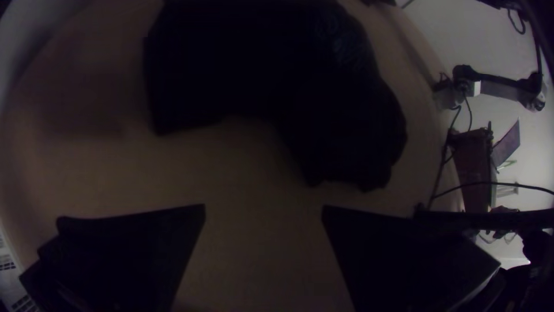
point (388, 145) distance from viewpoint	23.7 cm
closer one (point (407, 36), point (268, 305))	Point (268, 305)
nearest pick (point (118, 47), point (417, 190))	Point (118, 47)
